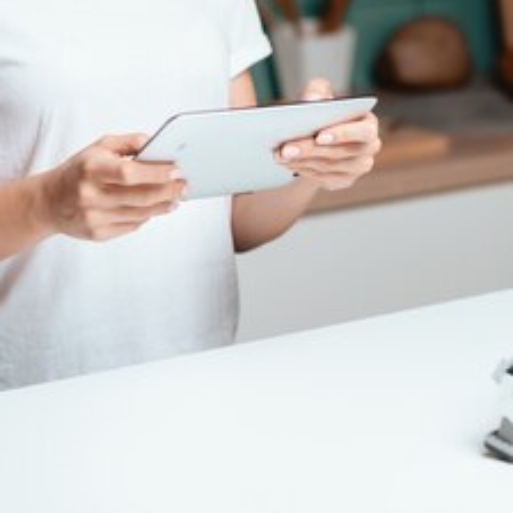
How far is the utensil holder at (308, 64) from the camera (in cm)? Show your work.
Edge pixels: (272, 56), (354, 56)
Actual size ≈ 14.2 cm
Apparent size = 354 - 272 = 82 px
Focal length ≈ 1840 px
Distance from the camera = focal length × actual size / apparent size = 1840 × 14.2 / 82 = 318.6 cm
